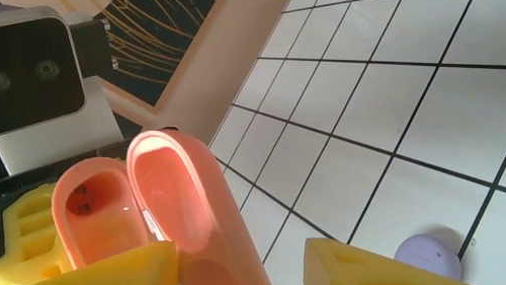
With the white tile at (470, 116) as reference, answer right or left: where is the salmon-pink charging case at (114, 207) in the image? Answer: left
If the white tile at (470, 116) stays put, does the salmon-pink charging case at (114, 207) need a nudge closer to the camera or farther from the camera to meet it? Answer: farther
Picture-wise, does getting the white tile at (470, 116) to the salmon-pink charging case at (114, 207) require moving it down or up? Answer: down
